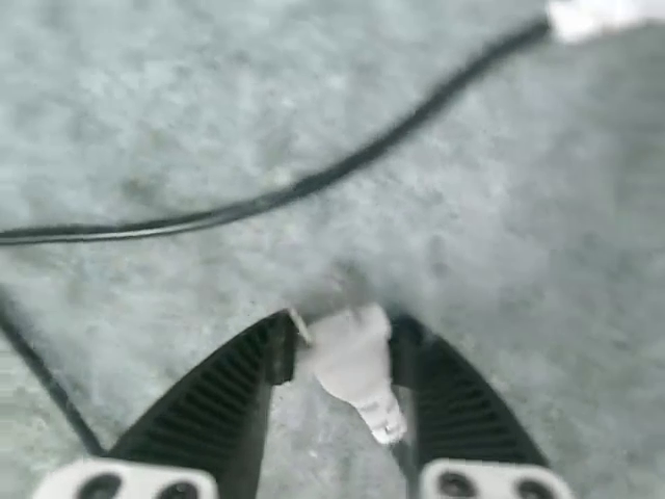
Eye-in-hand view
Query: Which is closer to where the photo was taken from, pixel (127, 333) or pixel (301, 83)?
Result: Pixel (301, 83)
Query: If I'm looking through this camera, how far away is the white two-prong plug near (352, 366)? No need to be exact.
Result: Roughly 13 centimeters
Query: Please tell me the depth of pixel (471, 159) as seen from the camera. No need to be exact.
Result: Roughly 11 centimeters
